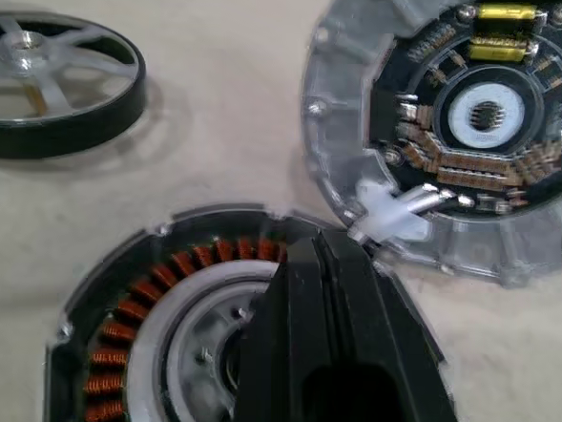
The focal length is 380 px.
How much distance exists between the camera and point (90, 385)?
0.08m

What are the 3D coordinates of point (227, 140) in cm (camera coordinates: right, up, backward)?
(-2.5, 3.2, -17.5)

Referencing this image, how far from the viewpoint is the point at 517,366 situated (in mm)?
122

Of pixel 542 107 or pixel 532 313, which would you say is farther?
pixel 532 313

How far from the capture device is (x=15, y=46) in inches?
5.50

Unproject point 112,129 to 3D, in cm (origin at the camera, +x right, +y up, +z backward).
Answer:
(-6.7, 3.2, -14.9)

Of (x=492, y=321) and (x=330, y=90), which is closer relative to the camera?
(x=330, y=90)

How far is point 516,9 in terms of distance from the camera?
8.4cm

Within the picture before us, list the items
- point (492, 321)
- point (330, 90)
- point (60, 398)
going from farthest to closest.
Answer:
point (492, 321) > point (330, 90) > point (60, 398)

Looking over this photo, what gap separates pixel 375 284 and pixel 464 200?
4.7 cm

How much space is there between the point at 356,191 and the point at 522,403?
8.5 centimetres

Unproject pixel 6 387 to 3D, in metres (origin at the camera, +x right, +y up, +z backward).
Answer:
(-0.072, -0.046, -0.097)

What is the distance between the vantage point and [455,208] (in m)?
0.10

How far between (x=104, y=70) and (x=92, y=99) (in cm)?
1.7

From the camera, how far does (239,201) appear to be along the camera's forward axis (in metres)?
0.15

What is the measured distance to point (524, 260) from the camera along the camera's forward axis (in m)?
0.10

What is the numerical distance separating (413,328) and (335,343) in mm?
15

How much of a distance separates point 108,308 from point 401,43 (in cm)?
9.8

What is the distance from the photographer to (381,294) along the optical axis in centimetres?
6.6

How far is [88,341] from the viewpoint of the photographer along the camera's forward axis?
0.288 feet

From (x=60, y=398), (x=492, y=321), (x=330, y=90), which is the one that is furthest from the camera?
(x=492, y=321)

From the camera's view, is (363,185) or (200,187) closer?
(363,185)

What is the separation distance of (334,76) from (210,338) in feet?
0.24
